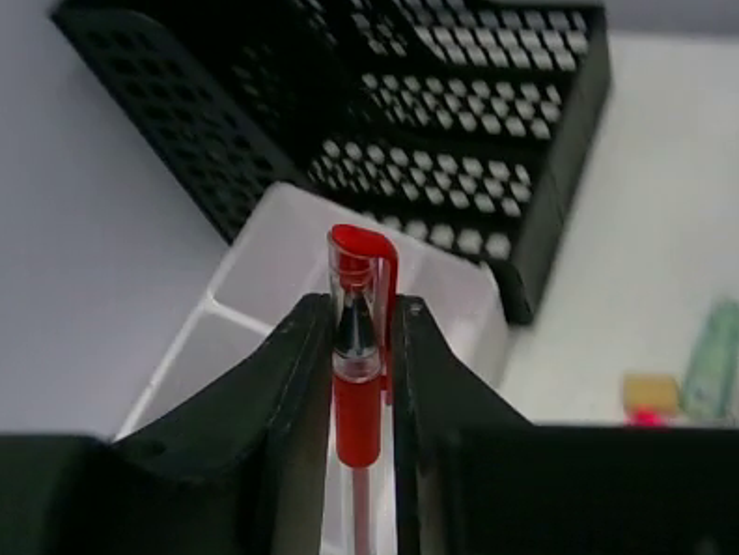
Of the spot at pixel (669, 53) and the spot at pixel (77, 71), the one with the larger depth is the spot at pixel (669, 53).
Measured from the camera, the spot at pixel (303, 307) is 5 in away.
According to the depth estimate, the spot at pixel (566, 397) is 19 in from the camera.
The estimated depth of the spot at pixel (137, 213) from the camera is 22 in.
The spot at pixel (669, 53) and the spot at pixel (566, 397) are 13 in apart.
